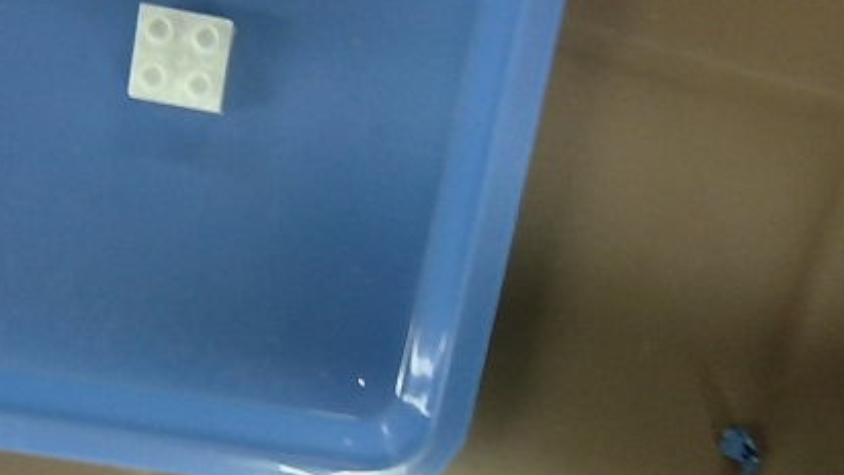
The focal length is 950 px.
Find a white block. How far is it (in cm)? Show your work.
Location: (181, 48)
Edges: (134, 50), (227, 66)
Size in pixels = sqrt((227 - 134)^2 + (66 - 50)^2) = 94 px
Physical size: about 3.5 cm
Distance = focal length * physical size / size in pixels = 950 * 3.5 / 94 = 35.4 cm
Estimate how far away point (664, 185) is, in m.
0.407
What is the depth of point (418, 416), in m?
0.380
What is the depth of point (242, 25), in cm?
37.6
